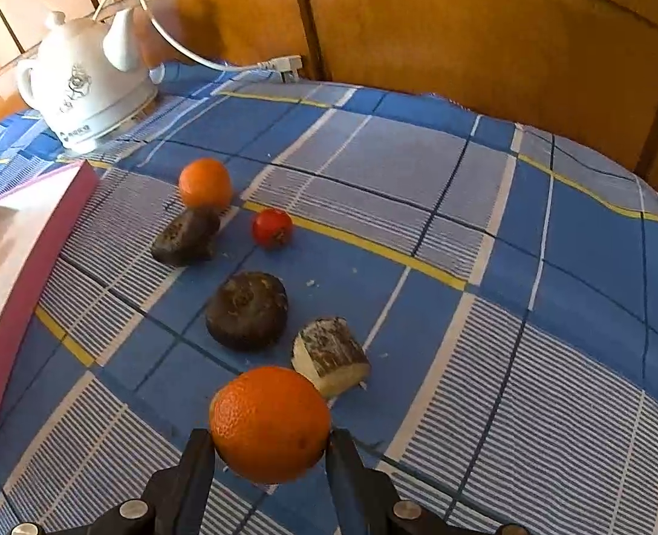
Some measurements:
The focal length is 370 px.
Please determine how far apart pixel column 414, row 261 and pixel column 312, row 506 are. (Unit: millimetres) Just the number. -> 147
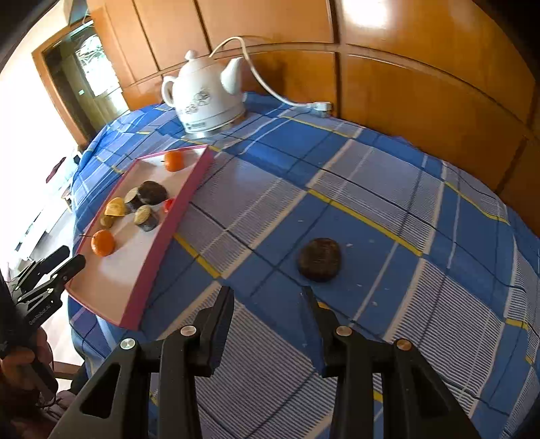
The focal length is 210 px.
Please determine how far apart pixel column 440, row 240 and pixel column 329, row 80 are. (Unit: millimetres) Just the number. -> 356
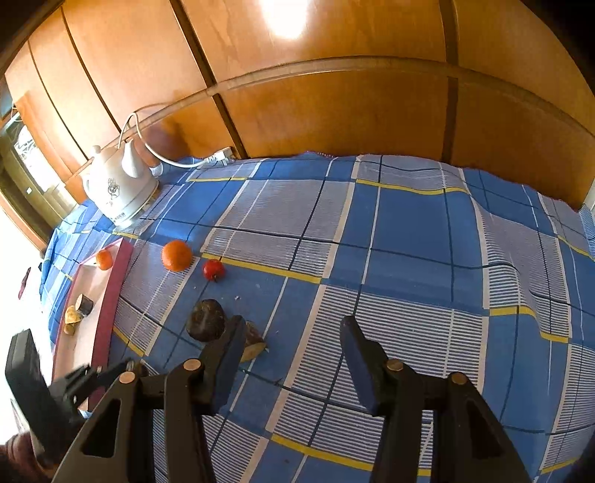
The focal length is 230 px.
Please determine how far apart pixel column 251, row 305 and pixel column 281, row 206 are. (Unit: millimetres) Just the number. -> 140
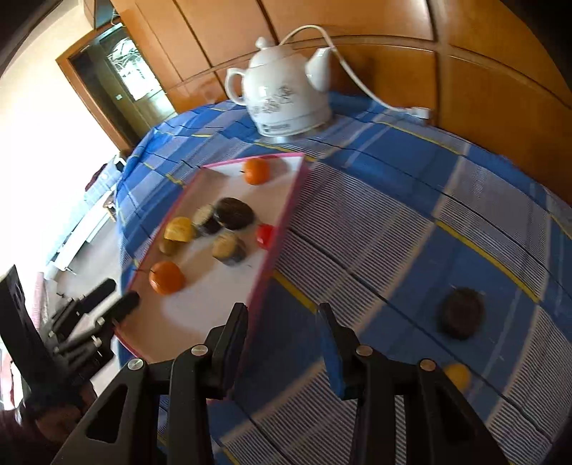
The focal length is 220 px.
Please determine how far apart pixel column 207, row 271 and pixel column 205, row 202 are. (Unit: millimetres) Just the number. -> 129
